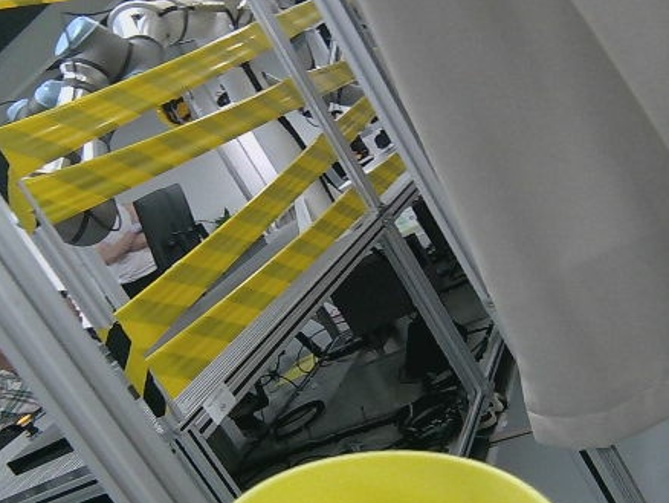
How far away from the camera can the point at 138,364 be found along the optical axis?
1.28m

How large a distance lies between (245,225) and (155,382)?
556 mm

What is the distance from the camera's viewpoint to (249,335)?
1606 mm

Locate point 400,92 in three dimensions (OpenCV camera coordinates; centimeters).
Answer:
(7.9, -18.7, 85.0)

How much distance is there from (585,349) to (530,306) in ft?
0.30

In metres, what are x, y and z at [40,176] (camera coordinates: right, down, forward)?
(-0.532, -0.135, 1.297)

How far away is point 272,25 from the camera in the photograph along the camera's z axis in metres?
2.12

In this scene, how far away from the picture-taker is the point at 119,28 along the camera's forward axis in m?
1.96

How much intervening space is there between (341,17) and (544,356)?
0.49 meters

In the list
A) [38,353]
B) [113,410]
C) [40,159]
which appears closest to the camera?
[38,353]

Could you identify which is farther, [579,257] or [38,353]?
[579,257]

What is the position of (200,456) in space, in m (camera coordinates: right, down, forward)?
(-0.246, 0.377, 1.286)

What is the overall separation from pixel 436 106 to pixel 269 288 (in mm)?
931

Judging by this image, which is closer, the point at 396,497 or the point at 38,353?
the point at 396,497

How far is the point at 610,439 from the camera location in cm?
90.2

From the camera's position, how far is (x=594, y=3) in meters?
0.69

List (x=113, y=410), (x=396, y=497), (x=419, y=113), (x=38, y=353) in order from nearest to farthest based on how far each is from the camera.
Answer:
(x=396, y=497) < (x=38, y=353) < (x=113, y=410) < (x=419, y=113)

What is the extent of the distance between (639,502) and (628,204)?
45.5 cm

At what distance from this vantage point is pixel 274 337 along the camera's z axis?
5.175 ft

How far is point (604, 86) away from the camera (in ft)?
2.66

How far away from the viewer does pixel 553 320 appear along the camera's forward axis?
0.89m

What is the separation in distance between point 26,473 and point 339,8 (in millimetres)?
1348

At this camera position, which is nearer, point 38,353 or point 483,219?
point 38,353
